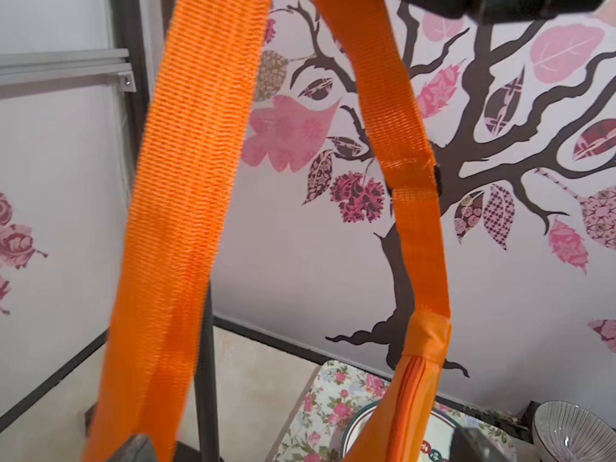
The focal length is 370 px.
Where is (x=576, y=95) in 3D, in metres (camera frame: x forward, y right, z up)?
(0.462, 0.323, 0.152)

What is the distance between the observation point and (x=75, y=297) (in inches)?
24.62

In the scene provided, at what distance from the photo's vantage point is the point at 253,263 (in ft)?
2.341

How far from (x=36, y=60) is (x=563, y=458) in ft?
2.751

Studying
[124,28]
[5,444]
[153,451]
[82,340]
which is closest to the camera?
[153,451]

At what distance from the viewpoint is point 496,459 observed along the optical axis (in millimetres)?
79

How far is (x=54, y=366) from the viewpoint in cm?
60.2

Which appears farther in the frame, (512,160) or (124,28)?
(124,28)

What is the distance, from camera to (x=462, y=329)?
61.8cm

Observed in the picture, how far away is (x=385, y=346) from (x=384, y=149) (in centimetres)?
56.1

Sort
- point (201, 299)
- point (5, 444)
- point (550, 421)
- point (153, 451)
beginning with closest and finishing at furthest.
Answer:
point (153, 451) < point (201, 299) < point (5, 444) < point (550, 421)

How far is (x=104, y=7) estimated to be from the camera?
0.568m

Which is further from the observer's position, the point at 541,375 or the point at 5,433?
the point at 541,375

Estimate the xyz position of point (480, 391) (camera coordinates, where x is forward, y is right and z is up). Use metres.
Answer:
(0.648, 0.301, -0.265)

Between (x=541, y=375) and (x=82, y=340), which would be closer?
(x=541, y=375)

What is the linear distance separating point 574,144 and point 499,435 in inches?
15.66

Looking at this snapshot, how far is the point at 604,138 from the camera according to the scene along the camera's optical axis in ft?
1.532

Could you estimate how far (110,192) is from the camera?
65.6cm

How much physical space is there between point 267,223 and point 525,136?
0.410m

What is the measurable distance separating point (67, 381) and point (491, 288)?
0.670 m

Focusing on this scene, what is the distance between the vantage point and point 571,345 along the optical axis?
56.8 cm

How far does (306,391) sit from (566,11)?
0.576 meters

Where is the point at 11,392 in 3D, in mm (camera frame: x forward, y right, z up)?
(540, -452, -230)
